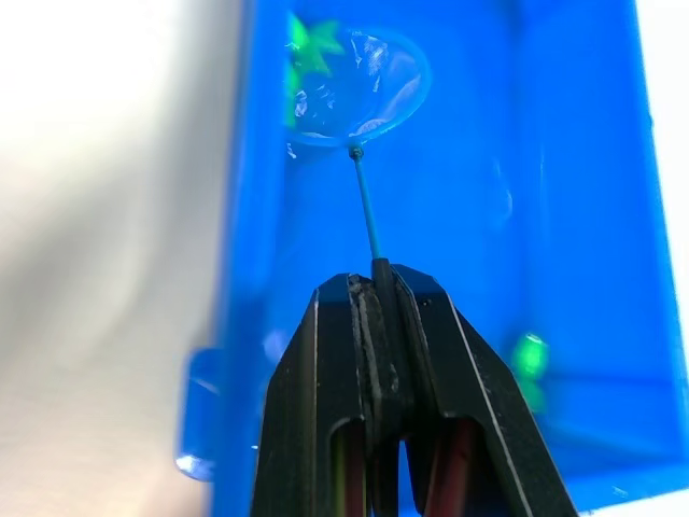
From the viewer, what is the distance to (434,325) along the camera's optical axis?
66 millimetres

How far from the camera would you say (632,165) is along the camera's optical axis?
0.18m

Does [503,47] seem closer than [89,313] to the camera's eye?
No

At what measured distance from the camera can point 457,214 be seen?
0.697ft

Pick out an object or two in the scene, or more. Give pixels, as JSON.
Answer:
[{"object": "net", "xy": [362, 91]}]

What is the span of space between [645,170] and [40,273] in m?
0.24

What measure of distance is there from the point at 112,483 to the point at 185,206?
0.354ft

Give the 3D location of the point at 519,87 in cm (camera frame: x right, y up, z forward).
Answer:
(9.9, 9.5, 23.7)

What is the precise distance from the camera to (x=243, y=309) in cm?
10.9

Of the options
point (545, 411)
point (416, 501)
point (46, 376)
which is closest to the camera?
point (416, 501)

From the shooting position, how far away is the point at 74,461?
14.7 cm

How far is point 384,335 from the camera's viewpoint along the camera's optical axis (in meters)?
0.07

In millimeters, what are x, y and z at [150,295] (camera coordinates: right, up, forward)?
(-77, -16, 167)

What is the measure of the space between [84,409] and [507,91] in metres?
0.25

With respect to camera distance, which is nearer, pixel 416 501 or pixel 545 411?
pixel 416 501

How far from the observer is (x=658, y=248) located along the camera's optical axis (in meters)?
0.17

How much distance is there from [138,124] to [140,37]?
0.04 m

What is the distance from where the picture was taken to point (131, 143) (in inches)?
6.88
